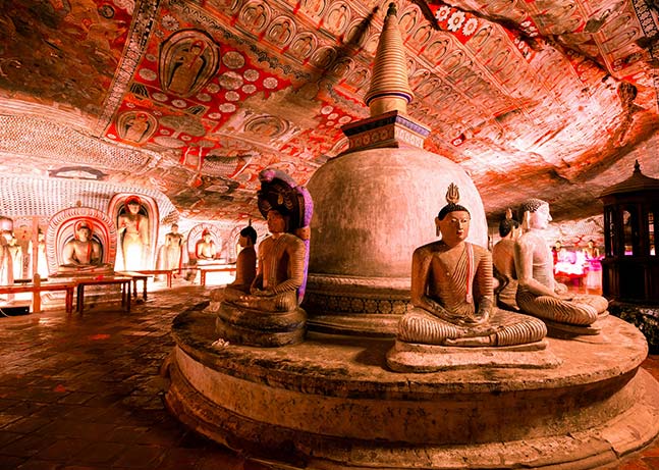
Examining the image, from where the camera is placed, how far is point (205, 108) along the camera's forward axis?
287 inches

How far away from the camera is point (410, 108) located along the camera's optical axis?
8438mm

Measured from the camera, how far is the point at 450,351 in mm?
2250

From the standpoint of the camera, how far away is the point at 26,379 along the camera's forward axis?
3.38 m

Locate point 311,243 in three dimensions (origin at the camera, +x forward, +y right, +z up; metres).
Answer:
(4.03, -0.23, -0.10)

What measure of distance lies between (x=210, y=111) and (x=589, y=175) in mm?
14001

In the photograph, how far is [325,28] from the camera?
611 cm

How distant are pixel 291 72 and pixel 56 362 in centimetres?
624

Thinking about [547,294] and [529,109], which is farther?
[529,109]

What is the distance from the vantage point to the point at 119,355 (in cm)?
420

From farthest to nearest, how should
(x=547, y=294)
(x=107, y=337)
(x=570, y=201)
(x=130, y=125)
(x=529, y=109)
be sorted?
(x=570, y=201) > (x=529, y=109) > (x=130, y=125) > (x=107, y=337) > (x=547, y=294)

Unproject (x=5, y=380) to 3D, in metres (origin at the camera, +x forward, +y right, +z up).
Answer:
(3.36, -3.33, -1.50)

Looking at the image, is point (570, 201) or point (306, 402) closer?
point (306, 402)

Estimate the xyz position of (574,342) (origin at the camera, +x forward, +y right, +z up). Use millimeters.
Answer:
(2949, 2221, -968)

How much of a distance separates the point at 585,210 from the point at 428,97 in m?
12.3

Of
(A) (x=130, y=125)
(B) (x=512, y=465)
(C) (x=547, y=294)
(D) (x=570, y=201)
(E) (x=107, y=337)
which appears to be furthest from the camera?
(D) (x=570, y=201)

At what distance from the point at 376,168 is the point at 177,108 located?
18.0 feet

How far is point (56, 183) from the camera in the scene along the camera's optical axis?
8562 mm

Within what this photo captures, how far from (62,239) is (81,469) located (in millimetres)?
8974

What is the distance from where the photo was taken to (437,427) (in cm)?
201

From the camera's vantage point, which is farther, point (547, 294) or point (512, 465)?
point (547, 294)

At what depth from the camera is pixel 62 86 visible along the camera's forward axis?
19.6ft

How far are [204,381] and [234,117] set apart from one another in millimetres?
6572
